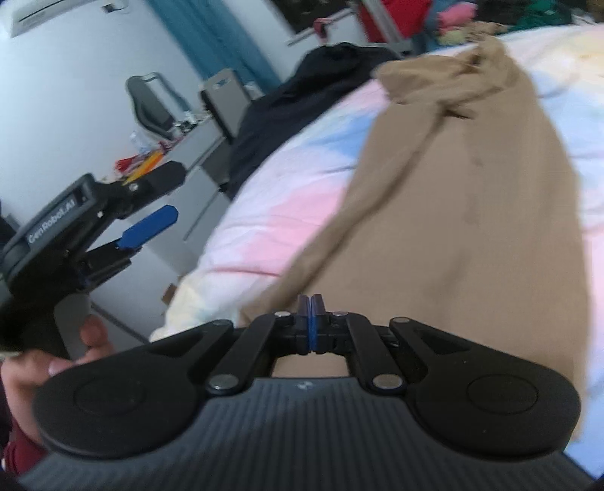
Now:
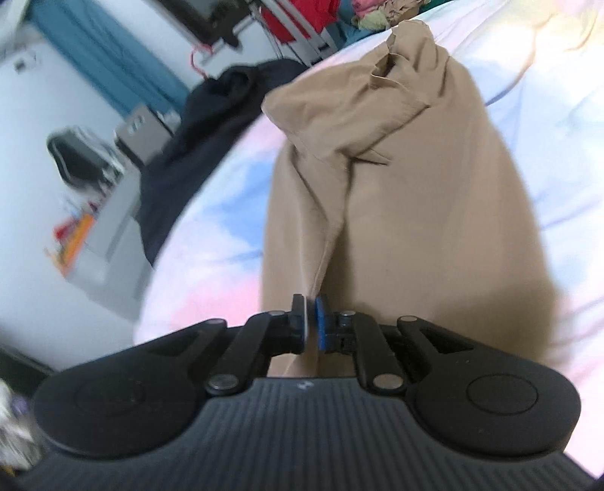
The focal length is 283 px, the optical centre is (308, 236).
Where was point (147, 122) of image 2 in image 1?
[232, 83]
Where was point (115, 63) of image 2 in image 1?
[205, 27]
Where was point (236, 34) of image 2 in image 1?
[327, 25]
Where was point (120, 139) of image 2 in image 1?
[204, 91]
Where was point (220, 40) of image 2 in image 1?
[309, 28]
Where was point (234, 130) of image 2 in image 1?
[339, 91]
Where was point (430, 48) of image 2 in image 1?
[504, 56]
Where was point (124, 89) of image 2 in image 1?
[209, 53]
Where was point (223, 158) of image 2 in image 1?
[325, 111]
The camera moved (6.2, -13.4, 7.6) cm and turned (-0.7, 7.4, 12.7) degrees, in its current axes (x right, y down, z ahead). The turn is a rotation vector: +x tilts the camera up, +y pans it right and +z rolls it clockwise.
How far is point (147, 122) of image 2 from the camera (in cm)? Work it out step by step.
Match in image 1: (232, 83)
Lens distortion: too large to triangulate
Depth ≈ 119.9 cm
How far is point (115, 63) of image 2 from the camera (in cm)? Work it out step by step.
Match in image 1: (205, 27)
Lens distortion: too large to triangulate
Depth ≈ 128.5 cm
